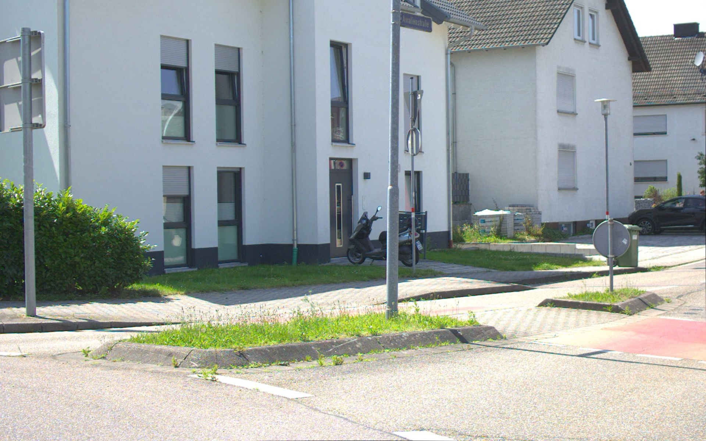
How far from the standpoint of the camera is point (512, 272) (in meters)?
28.6

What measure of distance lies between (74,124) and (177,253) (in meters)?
4.29

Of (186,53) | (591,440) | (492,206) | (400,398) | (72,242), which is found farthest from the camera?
(492,206)

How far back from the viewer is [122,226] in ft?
68.7

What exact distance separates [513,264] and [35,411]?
22.3 metres

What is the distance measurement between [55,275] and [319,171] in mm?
10320

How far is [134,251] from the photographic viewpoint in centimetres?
2094

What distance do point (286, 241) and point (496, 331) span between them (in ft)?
51.4

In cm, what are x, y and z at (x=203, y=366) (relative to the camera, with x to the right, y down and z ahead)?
(-132, 134, 1131)

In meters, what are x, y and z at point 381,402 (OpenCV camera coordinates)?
(0.23, 1.41, 9.58)

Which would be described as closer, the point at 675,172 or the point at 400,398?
the point at 400,398

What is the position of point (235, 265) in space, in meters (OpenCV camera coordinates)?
(-2.62, 1.11, 28.65)

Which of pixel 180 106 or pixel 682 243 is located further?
pixel 682 243

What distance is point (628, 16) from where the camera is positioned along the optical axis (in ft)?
168

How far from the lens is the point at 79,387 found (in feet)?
32.7

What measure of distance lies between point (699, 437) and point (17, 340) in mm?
8654

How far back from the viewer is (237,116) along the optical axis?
3076cm

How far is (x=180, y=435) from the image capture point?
8110 millimetres

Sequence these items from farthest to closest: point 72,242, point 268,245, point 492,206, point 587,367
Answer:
point 492,206
point 268,245
point 72,242
point 587,367

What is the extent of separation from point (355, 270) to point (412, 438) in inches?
711

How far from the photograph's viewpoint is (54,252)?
65.8 ft

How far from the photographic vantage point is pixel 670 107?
76.2 m

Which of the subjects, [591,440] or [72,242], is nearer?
[591,440]
